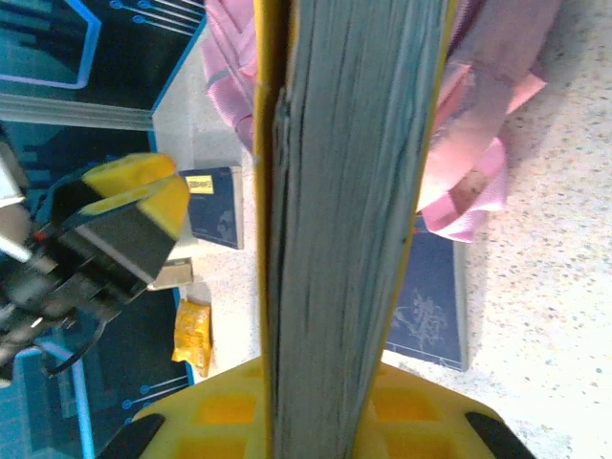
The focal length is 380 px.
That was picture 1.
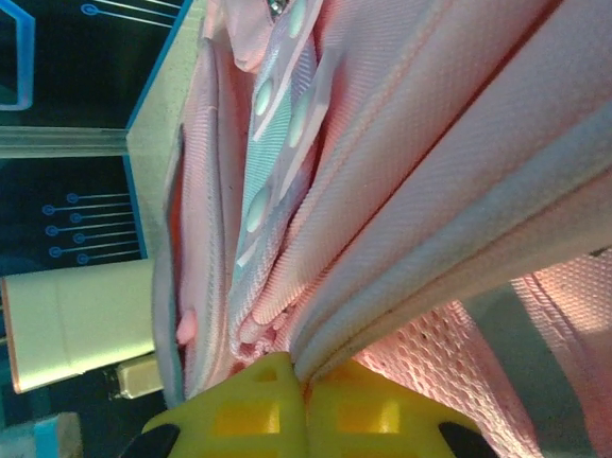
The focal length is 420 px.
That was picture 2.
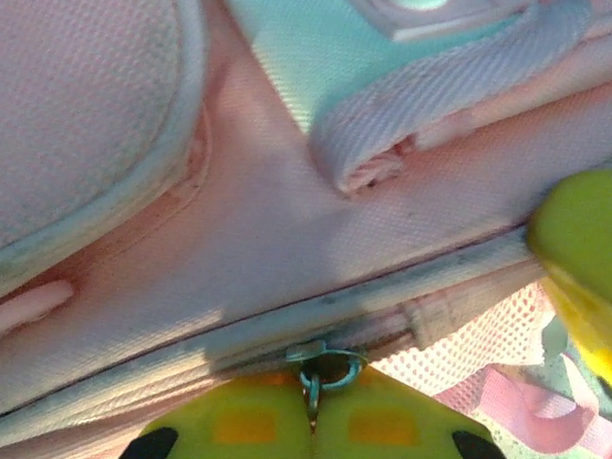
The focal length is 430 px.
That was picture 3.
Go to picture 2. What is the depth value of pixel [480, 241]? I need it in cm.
approximately 6.0cm

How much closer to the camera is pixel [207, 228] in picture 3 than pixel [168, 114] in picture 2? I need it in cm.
47.2cm

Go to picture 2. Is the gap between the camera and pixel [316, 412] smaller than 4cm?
no

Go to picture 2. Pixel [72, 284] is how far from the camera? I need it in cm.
approximately 49.3cm

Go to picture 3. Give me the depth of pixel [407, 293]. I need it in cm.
approximately 7.2cm

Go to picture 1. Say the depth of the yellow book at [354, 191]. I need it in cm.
approximately 5.1cm

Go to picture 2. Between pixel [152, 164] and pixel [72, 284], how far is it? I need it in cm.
approximately 21.6cm

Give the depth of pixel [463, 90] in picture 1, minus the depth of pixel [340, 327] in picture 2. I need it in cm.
14.7cm

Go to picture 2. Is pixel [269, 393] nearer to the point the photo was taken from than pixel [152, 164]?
yes

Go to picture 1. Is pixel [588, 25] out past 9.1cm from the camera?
yes

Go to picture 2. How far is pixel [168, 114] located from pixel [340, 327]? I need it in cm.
approximately 53.8cm

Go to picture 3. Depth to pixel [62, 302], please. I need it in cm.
approximately 7.2cm

